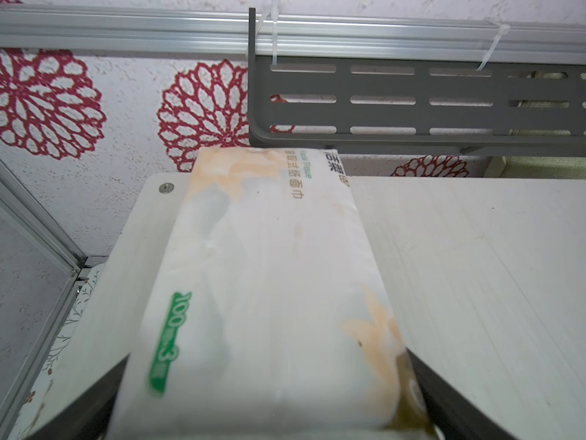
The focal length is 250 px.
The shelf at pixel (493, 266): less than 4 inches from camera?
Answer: No
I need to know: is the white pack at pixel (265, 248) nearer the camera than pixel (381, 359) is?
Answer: No
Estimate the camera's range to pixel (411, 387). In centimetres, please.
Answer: Approximately 6.7 centimetres
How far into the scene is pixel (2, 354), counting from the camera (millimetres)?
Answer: Approximately 389 millimetres
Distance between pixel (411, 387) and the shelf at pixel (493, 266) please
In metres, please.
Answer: Approximately 0.145 metres
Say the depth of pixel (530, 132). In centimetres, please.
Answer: Approximately 27.3 centimetres
